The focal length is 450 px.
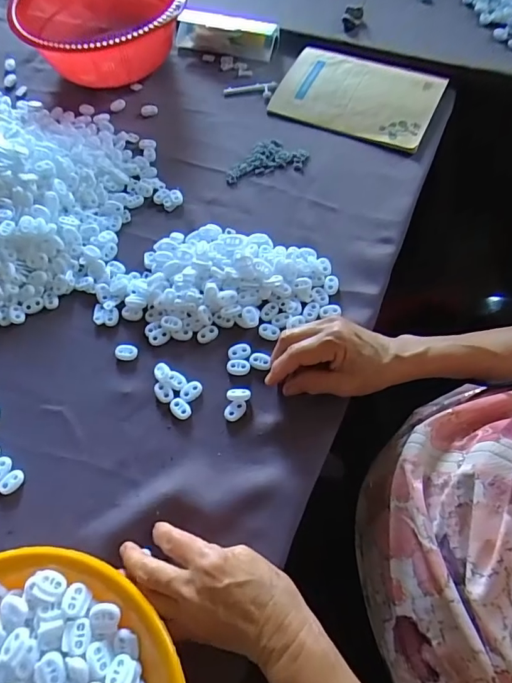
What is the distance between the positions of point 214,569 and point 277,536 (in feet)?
0.243

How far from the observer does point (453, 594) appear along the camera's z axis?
0.311m

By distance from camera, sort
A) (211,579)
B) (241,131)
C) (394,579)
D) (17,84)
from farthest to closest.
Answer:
(17,84) → (241,131) → (394,579) → (211,579)

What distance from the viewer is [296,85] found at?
64.2 cm

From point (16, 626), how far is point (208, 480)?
170 millimetres

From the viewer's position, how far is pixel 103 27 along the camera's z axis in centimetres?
76.9

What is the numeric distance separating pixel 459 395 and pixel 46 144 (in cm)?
55.8

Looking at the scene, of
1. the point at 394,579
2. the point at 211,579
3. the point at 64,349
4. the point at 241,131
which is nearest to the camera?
the point at 211,579

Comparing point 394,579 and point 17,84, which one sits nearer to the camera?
point 394,579

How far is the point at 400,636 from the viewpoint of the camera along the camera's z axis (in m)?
0.359

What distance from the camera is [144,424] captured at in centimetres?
42.7

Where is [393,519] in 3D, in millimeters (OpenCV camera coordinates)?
(113, 146, 371)

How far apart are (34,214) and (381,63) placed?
506mm

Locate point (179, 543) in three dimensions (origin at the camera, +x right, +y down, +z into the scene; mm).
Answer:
(-57, 151, 338)

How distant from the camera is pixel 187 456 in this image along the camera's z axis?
41.0cm

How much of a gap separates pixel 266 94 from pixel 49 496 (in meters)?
0.577

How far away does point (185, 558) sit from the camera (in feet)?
1.087

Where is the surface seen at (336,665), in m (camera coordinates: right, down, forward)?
(0.053, 0.215, 0.300)

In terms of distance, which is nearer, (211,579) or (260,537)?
(211,579)

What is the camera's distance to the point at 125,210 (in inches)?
21.71

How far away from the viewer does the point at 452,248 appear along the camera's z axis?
99.6 cm

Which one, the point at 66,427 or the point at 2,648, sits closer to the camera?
the point at 2,648

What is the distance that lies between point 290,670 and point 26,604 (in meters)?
0.196
